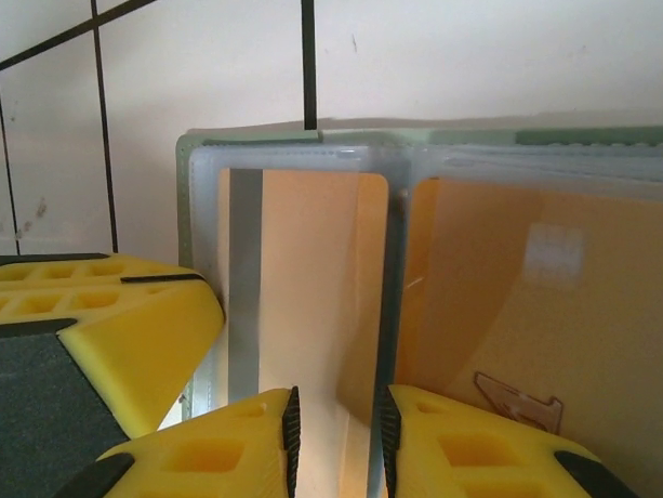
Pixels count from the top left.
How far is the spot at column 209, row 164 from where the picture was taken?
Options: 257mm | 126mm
126mm
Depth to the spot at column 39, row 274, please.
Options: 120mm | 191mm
120mm
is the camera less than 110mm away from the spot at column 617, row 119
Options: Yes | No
Yes
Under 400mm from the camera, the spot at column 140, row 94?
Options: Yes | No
Yes
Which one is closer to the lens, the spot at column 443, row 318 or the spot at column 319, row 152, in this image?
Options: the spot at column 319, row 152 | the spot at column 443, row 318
the spot at column 443, row 318
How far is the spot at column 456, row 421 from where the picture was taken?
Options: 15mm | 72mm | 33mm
72mm
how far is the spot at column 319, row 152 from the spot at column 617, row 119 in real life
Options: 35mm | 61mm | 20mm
61mm
